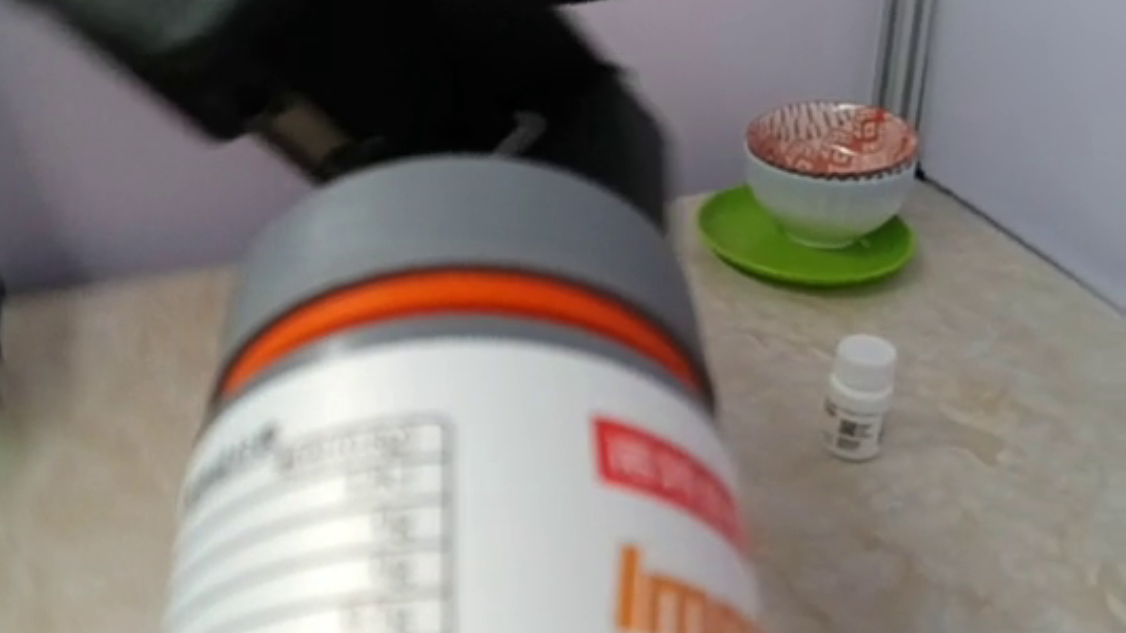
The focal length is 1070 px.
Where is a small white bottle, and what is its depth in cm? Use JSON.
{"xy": [861, 383], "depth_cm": 50.4}
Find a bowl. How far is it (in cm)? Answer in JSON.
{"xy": [815, 137], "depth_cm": 75.1}
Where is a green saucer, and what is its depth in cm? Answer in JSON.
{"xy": [744, 236], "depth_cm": 73.9}
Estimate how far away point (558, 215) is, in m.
0.076
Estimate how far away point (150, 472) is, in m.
0.537
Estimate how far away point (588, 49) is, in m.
0.213
